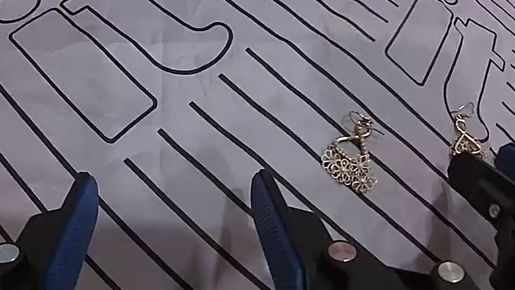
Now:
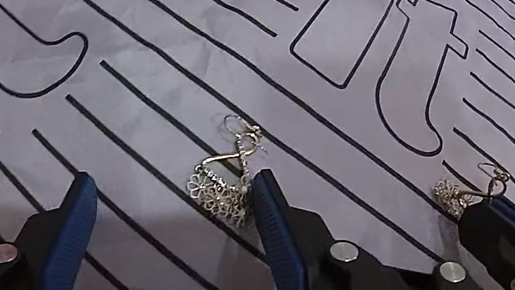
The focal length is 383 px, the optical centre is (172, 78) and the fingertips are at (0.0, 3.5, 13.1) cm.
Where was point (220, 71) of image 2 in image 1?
[338, 65]
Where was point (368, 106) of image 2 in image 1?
[440, 102]
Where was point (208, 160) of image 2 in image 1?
[338, 139]
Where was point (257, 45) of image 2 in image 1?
[362, 47]
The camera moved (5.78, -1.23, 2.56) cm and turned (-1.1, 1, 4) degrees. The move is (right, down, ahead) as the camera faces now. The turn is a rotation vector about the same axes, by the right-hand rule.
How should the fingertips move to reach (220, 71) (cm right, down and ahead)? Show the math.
In image 1: (338, 65)
Lens distortion: too large to triangulate
Depth ≈ 14.8 cm
Right of the camera = (x − centre x) × depth ÷ focal length = (220 − 172) × 14.8 ÷ 383 = 1.9 cm
Down from the camera = (y − centre y) × depth ÷ focal length = (71 − 78) × 14.8 ÷ 383 = -0.3 cm
From the fingertips = (right, down, depth) − fingertips = (1.9, -0.3, 14.8) − (0.0, 3.5, 13.1) = (1.9, -3.8, 1.7) cm
Is that point where the fingertips would close? no
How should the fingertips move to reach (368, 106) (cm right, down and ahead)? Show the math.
In image 1: (440, 102)
Lens distortion: too large to triangulate
Depth ≈ 14.1 cm
Right of the camera ≈ 8.0 cm
Down from the camera ≈ 1.1 cm
From the fingertips = (right, down, depth) − fingertips = (8.0, 1.1, 14.1) − (0.0, 3.5, 13.1) = (8.0, -2.4, 1.0) cm
Is that point where the fingertips would close? no
